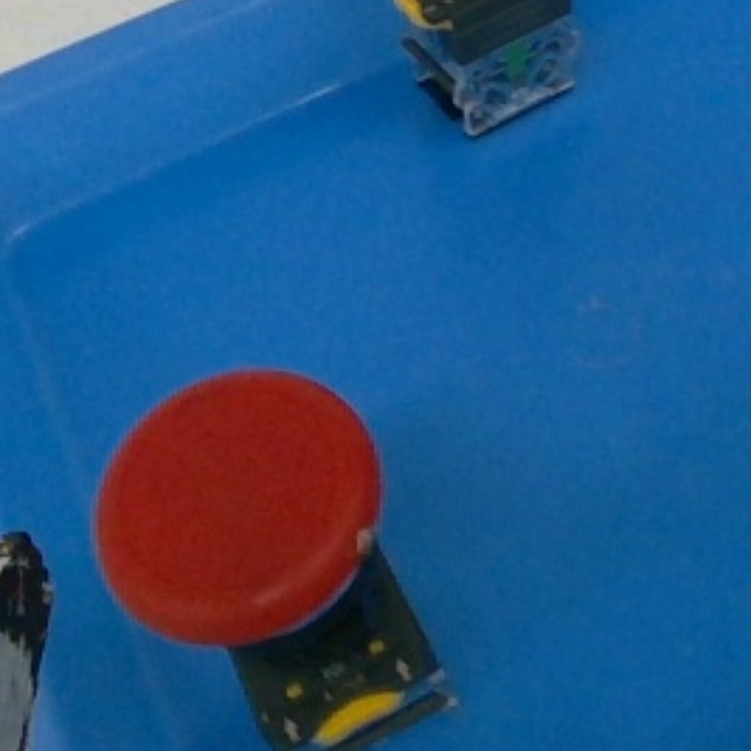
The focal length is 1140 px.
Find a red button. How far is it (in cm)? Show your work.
Pixel: (237, 502)
Edge pixels: (97, 509), (378, 509)
Apparent span = 378 - 97 = 281 px
Real span ≈ 3.7 cm
Distance from the camera = focal length × real span / apparent span = 1140 × 3.7 / 281 = 15.0 cm
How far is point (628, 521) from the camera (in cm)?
21.8
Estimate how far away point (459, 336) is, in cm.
25.0
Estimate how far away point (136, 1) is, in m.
0.346
